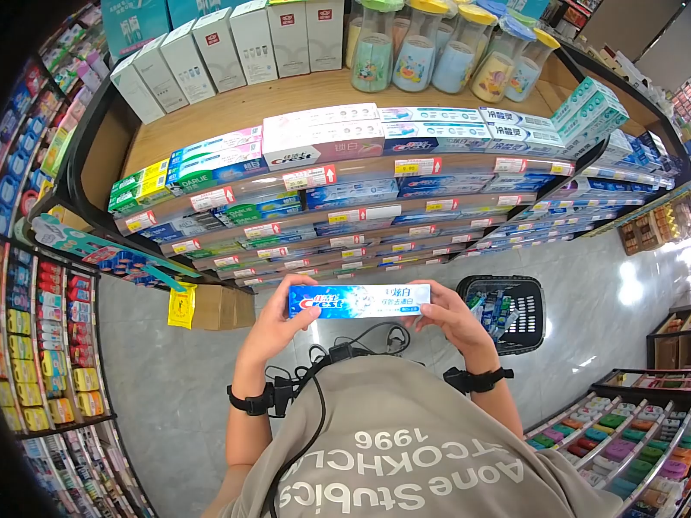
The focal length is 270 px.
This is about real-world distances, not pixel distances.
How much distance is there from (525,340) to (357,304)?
1.251 meters

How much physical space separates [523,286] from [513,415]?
44.21 inches

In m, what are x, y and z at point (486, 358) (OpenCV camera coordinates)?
(0.230, 0.168, 0.375)

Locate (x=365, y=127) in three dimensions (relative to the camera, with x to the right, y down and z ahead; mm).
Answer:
(29, -219, 404)

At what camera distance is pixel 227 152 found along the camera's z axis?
1.332 ft

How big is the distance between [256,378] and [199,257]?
23.24 inches

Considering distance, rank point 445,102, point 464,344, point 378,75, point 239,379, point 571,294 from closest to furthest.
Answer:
point 239,379 → point 464,344 → point 378,75 → point 445,102 → point 571,294

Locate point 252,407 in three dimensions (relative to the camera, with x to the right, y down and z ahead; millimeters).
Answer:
(-155, 232, 357)

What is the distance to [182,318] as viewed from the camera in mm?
1069

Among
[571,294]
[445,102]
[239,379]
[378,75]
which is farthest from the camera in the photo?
[571,294]

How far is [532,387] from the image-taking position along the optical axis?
1.351 metres

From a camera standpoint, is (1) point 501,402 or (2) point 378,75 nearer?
(1) point 501,402

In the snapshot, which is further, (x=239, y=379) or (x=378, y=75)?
(x=378, y=75)

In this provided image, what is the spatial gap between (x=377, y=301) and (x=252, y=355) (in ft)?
0.671

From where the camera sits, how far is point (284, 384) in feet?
1.325

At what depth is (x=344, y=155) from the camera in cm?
43.7

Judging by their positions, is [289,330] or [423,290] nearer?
[289,330]

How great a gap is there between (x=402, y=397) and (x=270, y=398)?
0.718ft

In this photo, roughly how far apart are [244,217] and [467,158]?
0.521m

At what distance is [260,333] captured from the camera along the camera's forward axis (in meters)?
0.365

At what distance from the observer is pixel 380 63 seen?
1.354 ft

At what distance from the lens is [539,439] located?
1.048 metres

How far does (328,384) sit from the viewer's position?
0.447 metres
